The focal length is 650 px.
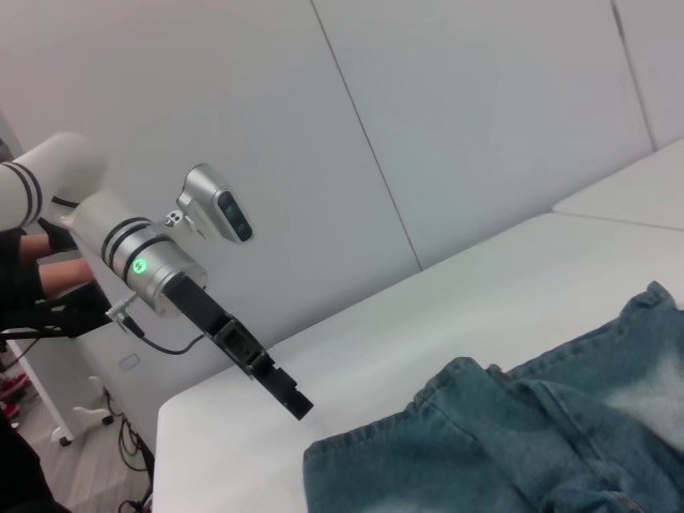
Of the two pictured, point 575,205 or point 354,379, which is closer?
point 354,379

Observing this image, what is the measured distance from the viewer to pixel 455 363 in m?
0.542

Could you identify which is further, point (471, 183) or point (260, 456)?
point (471, 183)

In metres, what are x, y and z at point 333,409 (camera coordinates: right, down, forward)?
(-0.014, 0.145, 0.623)

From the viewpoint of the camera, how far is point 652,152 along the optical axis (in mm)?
954

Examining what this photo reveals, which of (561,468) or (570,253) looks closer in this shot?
(561,468)

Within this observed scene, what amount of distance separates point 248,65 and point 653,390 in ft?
1.904

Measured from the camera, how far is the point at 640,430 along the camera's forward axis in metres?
0.391

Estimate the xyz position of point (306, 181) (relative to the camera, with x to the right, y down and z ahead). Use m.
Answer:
(-0.055, -0.102, 0.845)

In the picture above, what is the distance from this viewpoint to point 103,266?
2.631ft

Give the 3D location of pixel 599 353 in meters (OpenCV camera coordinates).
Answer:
(0.200, 0.075, 0.520)

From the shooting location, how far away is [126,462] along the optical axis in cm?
252.6

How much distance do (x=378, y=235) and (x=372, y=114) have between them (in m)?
0.162

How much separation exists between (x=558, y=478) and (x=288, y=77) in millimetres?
590

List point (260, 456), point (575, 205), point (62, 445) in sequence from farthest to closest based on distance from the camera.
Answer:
1. point (62, 445)
2. point (575, 205)
3. point (260, 456)

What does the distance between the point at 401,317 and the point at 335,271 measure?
0.484 ft

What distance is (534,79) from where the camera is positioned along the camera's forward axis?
88.4 centimetres

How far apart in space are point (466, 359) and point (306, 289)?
0.375 m

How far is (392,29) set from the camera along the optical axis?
0.825 m

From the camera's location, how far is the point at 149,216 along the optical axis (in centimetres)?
80.3

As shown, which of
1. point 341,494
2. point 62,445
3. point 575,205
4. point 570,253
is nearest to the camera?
point 341,494

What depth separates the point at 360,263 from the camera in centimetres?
88.9
